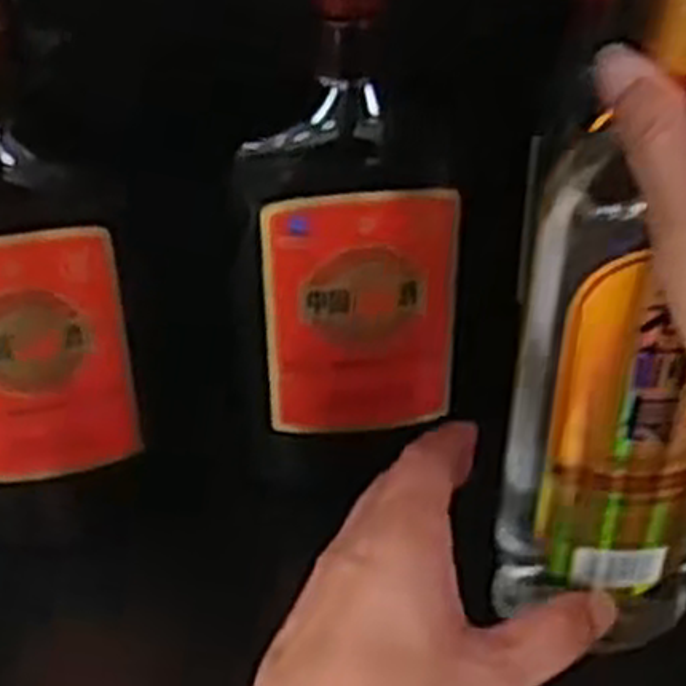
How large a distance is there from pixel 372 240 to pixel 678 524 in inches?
5.77

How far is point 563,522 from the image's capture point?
0.440 m

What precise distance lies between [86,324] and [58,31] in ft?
0.418

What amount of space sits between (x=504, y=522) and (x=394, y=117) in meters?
0.161

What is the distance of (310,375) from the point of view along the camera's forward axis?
48.1cm

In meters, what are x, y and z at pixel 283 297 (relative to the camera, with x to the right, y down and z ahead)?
(-0.022, -0.017, 0.460)

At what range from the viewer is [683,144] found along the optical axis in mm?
324

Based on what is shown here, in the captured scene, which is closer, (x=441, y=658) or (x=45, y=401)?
(x=441, y=658)

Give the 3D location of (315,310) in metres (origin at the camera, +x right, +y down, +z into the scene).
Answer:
(-0.011, -0.012, 0.464)

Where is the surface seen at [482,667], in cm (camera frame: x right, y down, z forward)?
(4.0, 9.3, 34.8)

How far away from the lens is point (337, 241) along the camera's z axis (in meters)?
0.447

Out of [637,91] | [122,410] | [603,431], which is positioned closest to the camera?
[637,91]

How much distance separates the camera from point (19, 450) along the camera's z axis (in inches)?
18.29

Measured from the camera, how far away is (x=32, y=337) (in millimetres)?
437

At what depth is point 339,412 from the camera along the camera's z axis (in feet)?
1.619

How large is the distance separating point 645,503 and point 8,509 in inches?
10.61

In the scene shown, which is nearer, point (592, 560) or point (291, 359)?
point (592, 560)

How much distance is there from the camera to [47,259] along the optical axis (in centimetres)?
42.4

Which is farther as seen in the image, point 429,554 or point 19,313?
point 19,313

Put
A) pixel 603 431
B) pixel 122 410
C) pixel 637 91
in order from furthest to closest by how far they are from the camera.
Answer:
pixel 122 410 → pixel 603 431 → pixel 637 91

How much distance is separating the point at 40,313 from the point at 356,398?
0.427ft

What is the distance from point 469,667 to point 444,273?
0.167 m

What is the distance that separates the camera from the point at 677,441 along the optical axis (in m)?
0.410
